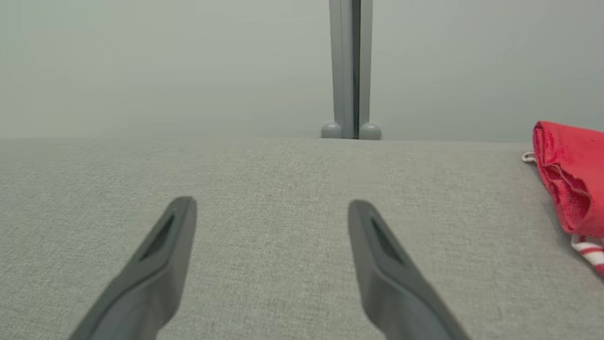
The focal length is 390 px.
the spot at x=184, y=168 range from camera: 396 millimetres
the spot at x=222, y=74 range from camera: 718 millimetres
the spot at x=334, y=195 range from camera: 330 millimetres
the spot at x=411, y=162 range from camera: 380 millimetres
